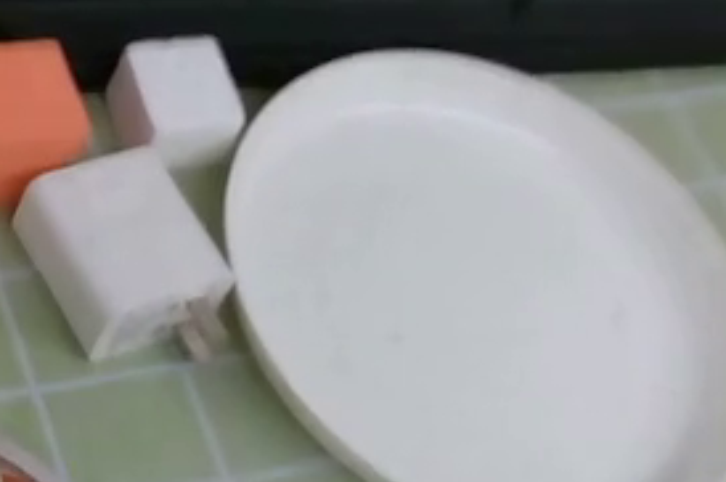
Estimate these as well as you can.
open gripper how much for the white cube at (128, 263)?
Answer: 48 mm
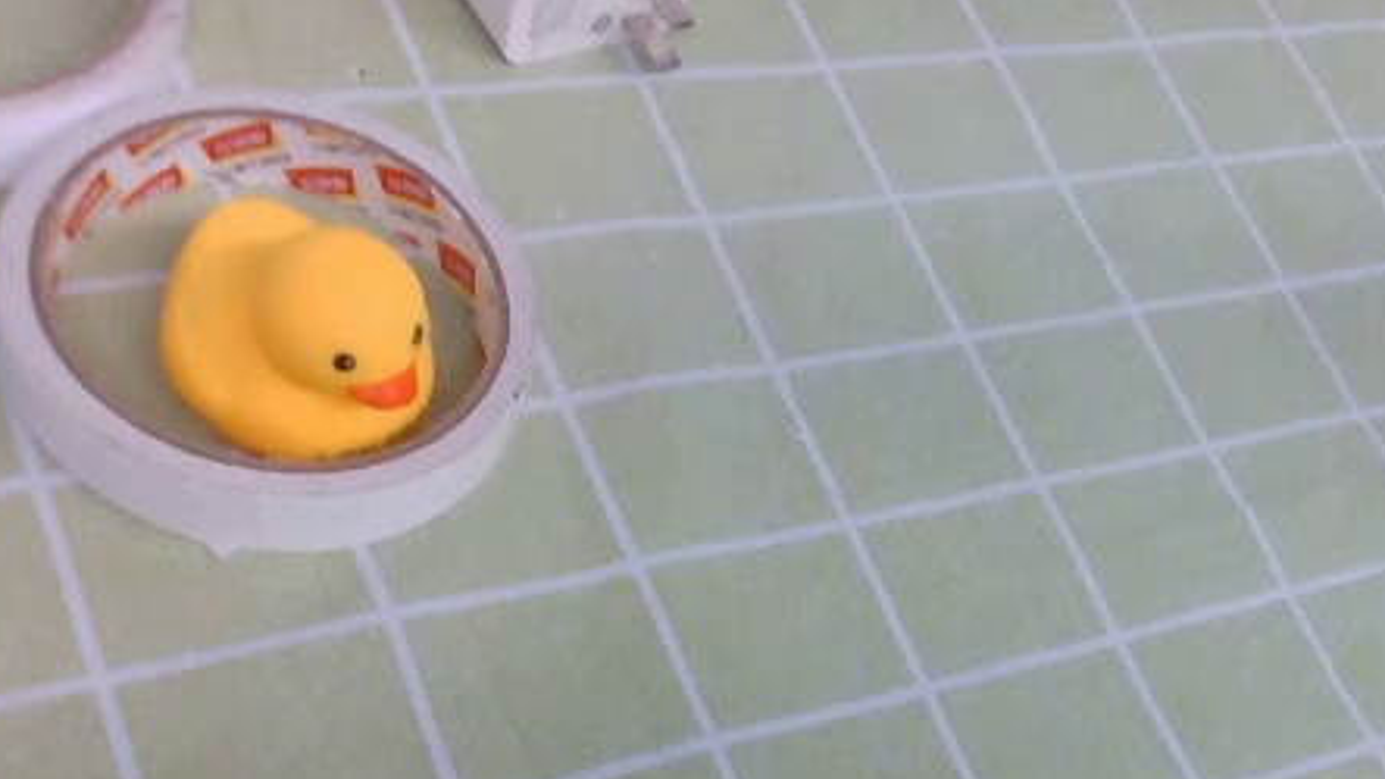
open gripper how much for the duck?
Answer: 48 mm
